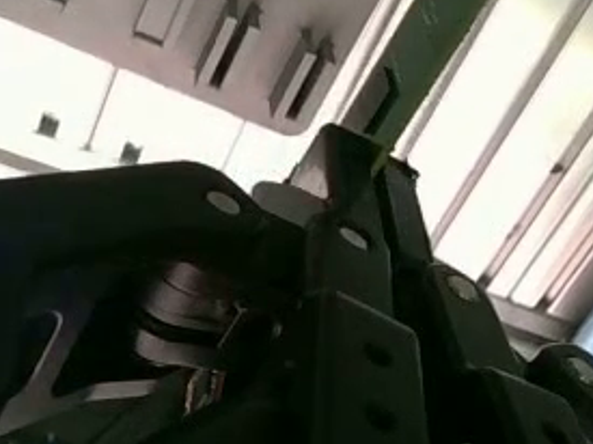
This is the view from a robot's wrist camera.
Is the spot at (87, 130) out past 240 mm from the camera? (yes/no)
yes
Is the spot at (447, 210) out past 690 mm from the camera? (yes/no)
no
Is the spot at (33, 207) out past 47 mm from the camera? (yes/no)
yes
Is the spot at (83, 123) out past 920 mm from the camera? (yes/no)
no
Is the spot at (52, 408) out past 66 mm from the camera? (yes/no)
yes
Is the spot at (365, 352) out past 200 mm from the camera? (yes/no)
no
